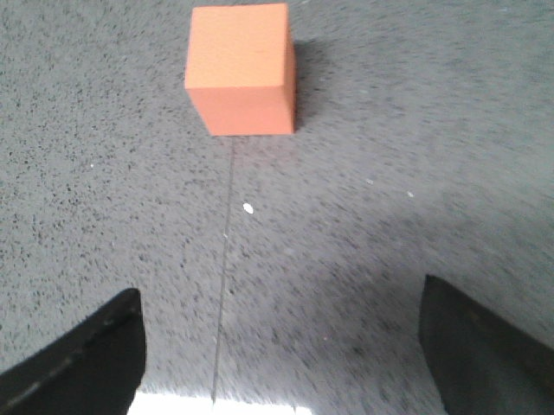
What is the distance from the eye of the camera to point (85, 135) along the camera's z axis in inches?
12.83

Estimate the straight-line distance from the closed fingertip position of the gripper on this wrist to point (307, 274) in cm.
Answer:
15.7

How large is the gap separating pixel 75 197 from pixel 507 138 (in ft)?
0.990

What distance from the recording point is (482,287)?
25.7 centimetres

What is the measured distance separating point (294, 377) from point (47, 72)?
0.995 feet

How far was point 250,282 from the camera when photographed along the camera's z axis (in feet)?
0.900

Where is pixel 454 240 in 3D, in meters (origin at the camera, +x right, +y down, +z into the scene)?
(0.112, 0.027, 0.268)

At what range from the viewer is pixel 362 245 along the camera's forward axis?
27.4cm

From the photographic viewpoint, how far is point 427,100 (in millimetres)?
303

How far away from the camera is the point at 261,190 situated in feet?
0.967

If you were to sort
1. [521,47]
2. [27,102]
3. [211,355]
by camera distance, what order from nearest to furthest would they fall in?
1. [211,355]
2. [521,47]
3. [27,102]

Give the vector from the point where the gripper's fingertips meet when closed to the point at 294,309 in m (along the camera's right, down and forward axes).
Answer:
(0.010, 0.038, 0.149)

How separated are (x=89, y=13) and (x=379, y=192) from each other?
0.287 m

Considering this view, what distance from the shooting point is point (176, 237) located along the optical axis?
290 mm

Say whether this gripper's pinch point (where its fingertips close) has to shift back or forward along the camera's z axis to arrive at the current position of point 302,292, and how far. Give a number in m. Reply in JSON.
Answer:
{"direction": "forward", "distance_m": 0.152}

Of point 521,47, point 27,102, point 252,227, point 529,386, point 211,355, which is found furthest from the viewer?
point 27,102

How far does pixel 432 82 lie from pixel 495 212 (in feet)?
0.334

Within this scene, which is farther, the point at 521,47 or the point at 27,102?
the point at 27,102

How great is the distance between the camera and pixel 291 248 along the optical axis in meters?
0.278

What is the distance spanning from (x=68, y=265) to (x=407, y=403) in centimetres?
23.1

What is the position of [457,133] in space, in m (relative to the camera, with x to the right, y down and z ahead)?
(0.125, -0.044, 0.292)

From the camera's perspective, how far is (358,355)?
0.828 feet

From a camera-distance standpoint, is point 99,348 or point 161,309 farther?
point 161,309

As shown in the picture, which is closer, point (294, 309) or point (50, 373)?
point (50, 373)

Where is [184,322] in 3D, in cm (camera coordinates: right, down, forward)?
(-5.7, 7.9, 27.1)

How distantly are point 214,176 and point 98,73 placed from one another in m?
0.136

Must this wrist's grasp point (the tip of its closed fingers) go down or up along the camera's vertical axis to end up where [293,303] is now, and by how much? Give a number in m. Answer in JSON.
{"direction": "down", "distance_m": 0.034}
